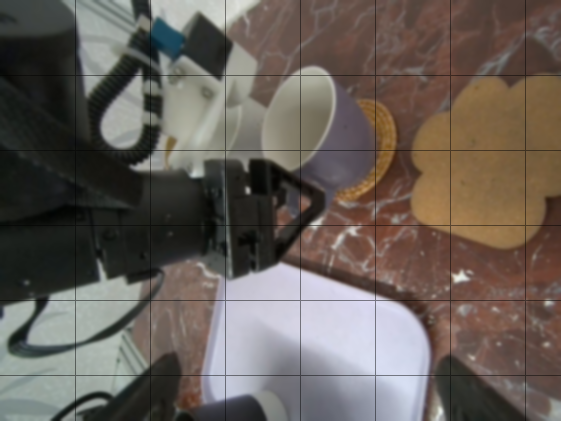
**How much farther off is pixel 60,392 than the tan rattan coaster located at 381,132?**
Depth-wise, pixel 60,392 exceeds the tan rattan coaster located at 381,132 by 40.6 cm.

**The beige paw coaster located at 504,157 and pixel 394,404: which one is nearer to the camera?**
Of the beige paw coaster located at 504,157 and pixel 394,404, nearest the camera position is the beige paw coaster located at 504,157.

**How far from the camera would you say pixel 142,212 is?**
Relative to the camera, pixel 142,212 sits at a depth of 14.4 cm.

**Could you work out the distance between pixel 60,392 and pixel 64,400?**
Straight-line distance, pixel 60,392 to pixel 64,400: 2.4 cm.

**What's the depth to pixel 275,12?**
Pixel 275,12 has a depth from the camera of 45.5 cm.

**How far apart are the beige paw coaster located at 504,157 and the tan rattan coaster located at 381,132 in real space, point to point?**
The tan rattan coaster located at 381,132 lies at a distance from the beige paw coaster located at 504,157 of about 11.0 cm.

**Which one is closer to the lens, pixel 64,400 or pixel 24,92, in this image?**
Weighing pixel 64,400 against pixel 24,92 for camera distance, the nearer is pixel 24,92.

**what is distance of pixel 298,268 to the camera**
The camera depth at pixel 298,268 is 29.7 cm.

